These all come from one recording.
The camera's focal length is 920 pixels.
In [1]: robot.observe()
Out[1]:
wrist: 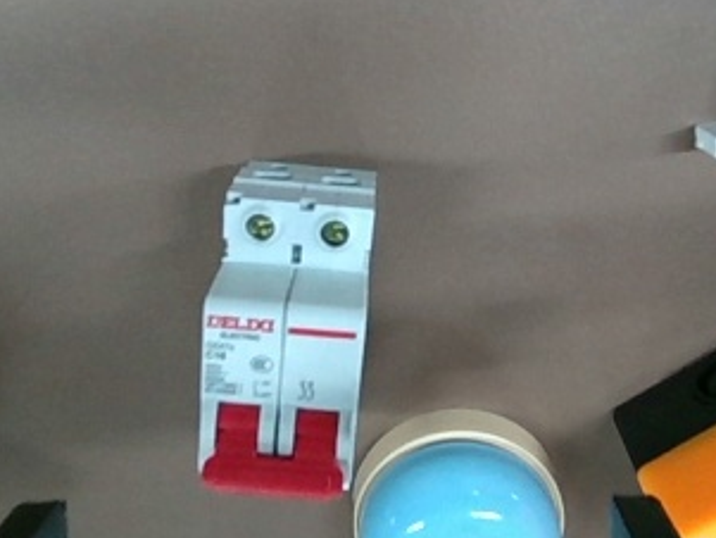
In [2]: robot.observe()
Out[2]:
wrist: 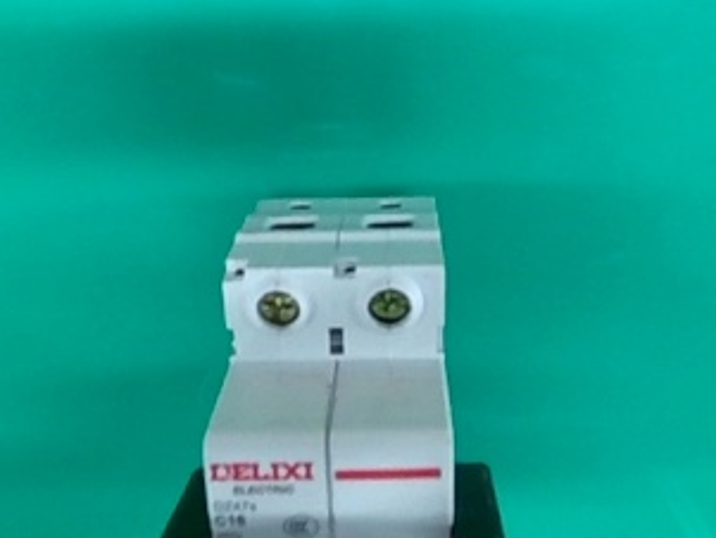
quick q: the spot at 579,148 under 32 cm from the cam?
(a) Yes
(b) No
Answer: a
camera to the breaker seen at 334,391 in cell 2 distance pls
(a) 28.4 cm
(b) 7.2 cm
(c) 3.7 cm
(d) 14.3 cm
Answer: d
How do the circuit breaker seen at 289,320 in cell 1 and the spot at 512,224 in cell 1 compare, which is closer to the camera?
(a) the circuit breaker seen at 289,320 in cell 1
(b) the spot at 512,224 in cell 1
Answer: a
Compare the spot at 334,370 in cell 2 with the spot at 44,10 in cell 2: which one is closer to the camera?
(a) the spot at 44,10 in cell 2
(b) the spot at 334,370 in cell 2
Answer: b
